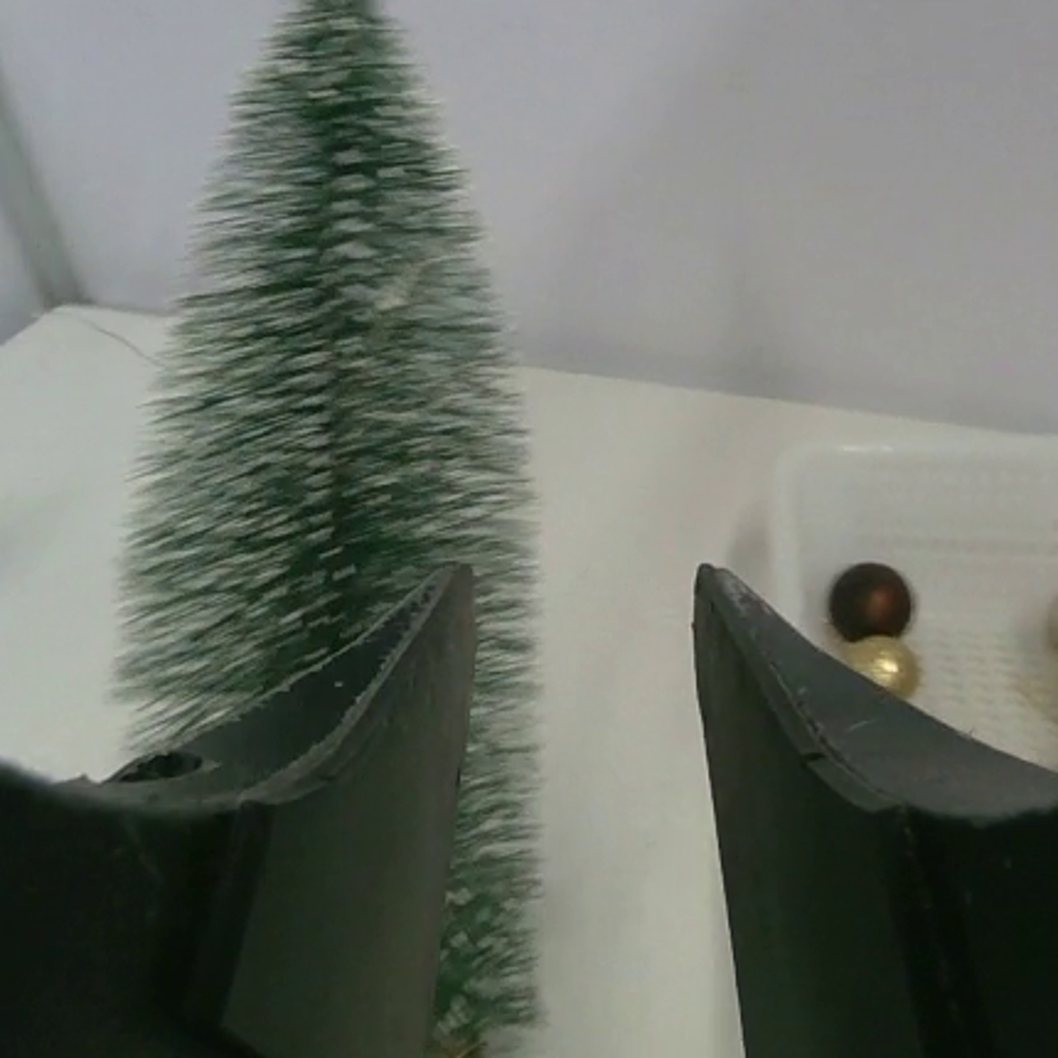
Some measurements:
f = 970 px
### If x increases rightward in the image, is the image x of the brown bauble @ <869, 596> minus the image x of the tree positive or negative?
positive

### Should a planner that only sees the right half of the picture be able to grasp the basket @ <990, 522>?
yes

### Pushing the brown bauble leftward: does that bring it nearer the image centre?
yes

